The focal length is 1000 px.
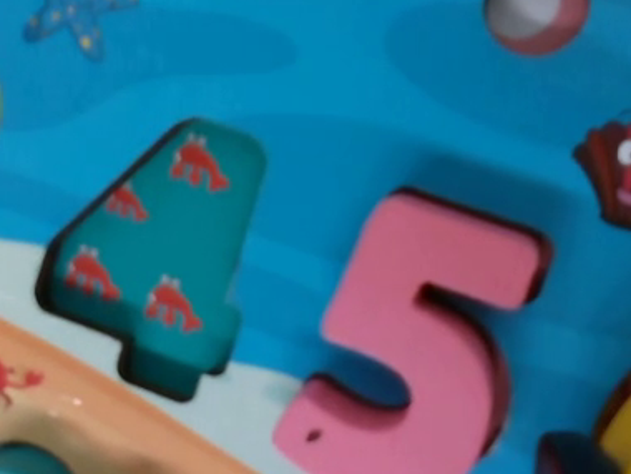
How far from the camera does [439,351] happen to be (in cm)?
13.7

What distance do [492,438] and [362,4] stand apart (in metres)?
0.062

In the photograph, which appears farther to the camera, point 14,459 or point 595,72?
point 14,459

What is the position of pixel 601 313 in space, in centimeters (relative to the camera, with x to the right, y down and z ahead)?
(3.9, 1.0, 13.6)

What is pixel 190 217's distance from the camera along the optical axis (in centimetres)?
14.6

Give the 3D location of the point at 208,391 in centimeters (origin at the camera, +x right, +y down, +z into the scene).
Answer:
(-1.6, 2.3, 15.0)

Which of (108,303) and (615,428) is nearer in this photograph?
(615,428)

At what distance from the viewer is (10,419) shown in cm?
15.7

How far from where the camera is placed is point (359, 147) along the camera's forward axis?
140 mm

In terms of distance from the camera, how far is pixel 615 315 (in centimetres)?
13.6

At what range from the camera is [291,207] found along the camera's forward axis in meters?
0.143

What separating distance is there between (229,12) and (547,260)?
56 millimetres

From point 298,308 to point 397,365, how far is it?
0.056ft

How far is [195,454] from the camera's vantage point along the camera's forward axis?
152 millimetres

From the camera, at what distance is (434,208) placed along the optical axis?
0.135 meters

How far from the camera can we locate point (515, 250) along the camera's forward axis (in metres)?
0.133

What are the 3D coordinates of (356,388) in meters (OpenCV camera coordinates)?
(0.006, 0.022, 0.145)

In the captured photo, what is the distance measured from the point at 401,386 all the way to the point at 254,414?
0.022m

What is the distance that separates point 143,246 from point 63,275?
14 mm

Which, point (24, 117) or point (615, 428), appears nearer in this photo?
point (615, 428)
